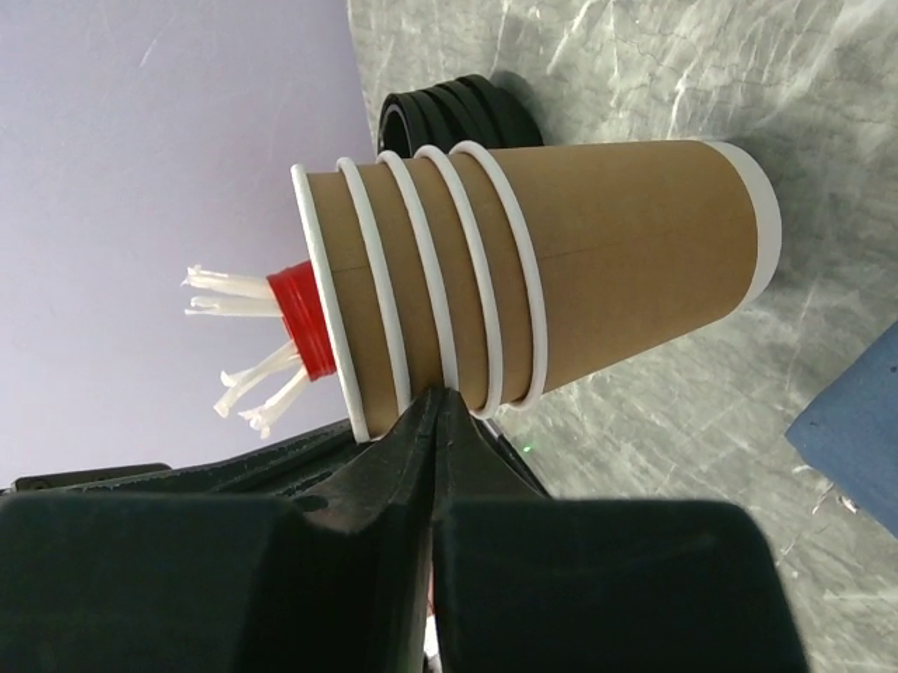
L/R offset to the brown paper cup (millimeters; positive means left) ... -62
